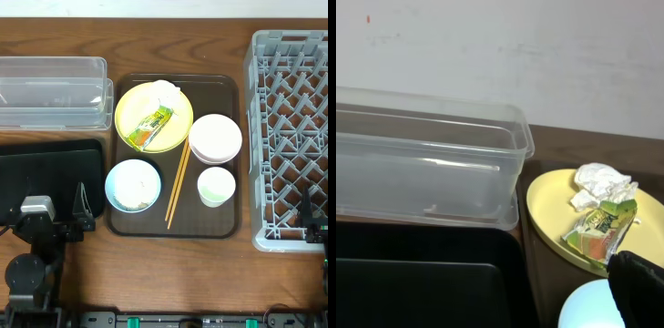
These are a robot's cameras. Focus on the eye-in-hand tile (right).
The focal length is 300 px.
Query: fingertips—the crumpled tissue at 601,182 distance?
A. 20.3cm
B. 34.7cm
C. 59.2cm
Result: B
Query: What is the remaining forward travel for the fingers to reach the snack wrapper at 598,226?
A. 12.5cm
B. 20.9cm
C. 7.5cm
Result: B
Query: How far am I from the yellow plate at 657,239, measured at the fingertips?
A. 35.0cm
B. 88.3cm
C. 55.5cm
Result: A
